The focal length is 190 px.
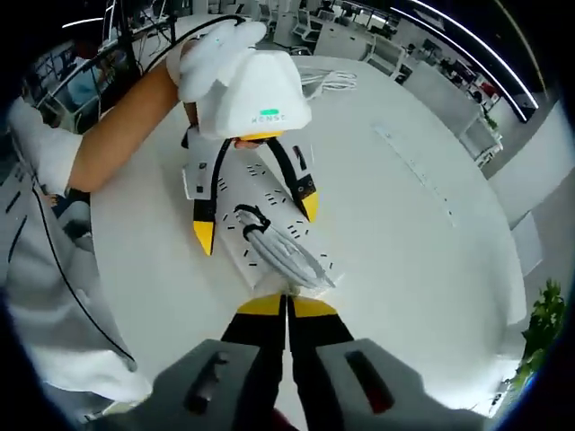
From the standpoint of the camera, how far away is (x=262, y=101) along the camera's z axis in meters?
0.082

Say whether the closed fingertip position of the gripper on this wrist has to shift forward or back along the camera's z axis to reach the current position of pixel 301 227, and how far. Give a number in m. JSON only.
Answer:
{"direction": "forward", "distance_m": 0.076}

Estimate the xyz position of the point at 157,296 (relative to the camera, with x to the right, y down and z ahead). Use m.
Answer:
(-0.150, 0.097, 0.166)

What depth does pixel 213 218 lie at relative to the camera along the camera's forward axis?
0.551 ft

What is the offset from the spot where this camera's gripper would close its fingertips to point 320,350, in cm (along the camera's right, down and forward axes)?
(0.0, -0.8, -7.6)

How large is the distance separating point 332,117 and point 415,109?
0.489 m

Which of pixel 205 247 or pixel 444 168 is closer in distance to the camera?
pixel 205 247

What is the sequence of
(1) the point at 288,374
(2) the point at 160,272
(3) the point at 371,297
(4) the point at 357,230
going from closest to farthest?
(1) the point at 288,374
(2) the point at 160,272
(3) the point at 371,297
(4) the point at 357,230

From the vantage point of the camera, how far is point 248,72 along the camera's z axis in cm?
7.3

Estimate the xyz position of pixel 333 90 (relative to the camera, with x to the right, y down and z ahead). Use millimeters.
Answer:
(125, -330, 418)

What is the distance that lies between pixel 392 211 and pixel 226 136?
0.275m

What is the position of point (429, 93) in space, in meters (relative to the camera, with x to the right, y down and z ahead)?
(0.817, -0.688, 0.689)

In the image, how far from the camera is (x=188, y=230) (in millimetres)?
208

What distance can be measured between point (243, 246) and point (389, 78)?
1.006m

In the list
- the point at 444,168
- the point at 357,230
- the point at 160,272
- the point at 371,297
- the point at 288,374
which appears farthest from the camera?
the point at 444,168

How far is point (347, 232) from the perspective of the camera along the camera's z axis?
243 millimetres

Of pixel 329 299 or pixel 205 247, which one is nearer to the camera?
pixel 205 247

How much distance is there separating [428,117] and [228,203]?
814 mm

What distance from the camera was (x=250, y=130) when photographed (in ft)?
0.292

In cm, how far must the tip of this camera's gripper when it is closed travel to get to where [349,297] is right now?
11.1

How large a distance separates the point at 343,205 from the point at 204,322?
0.234 m

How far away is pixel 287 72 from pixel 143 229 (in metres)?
0.240

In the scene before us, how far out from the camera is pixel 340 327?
0.070m

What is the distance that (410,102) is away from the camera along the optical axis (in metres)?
0.548

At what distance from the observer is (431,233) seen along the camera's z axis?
0.892 feet

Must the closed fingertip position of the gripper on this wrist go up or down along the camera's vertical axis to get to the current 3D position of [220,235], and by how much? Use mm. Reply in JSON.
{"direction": "up", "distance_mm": 32}

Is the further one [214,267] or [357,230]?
[357,230]
